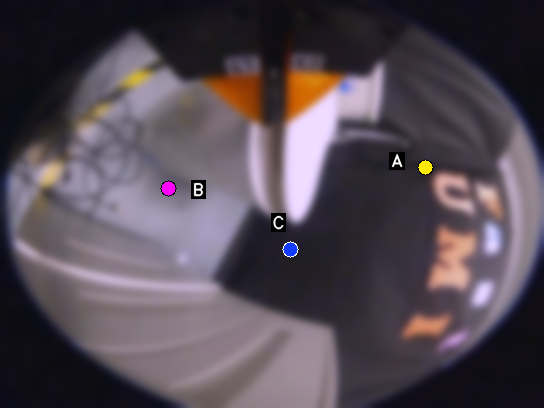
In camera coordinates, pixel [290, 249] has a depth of 98.4 cm.
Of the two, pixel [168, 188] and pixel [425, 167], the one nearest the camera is pixel [168, 188].
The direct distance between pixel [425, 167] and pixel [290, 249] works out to 121.3 cm.
